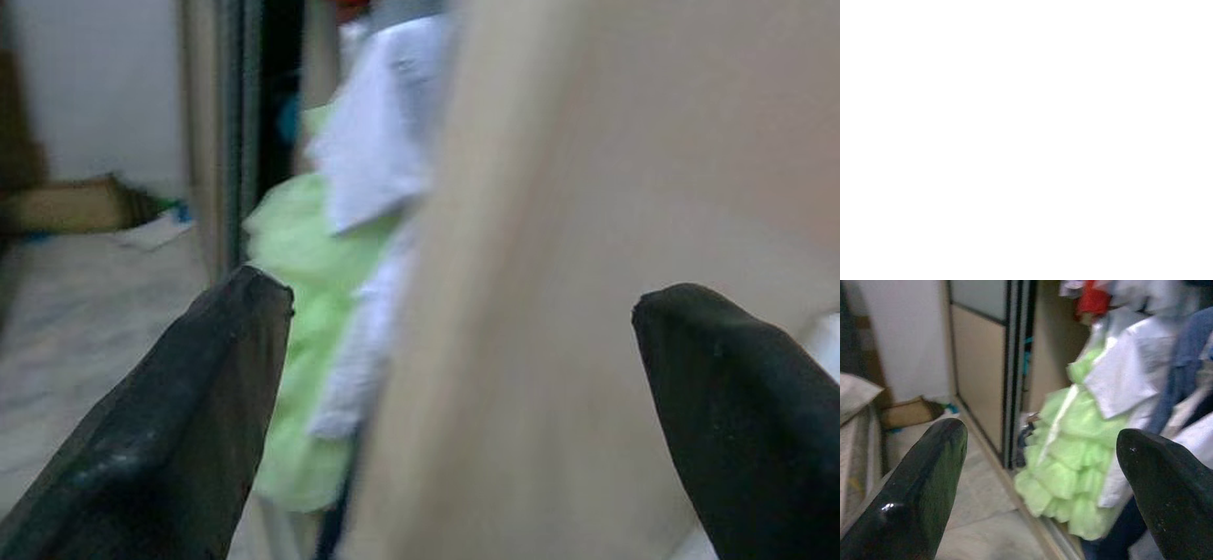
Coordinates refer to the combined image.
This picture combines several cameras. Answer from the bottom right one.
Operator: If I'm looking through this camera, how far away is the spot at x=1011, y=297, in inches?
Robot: 30.1in.
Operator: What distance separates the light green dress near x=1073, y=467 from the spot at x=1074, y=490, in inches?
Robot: 2.5in.
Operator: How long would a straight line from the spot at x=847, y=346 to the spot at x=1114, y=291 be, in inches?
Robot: 41.4in.
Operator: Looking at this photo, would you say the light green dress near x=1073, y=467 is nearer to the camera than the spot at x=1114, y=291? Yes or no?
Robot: No.
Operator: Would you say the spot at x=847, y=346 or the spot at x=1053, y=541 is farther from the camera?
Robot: The spot at x=847, y=346.
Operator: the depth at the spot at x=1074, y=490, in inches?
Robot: 25.1in.
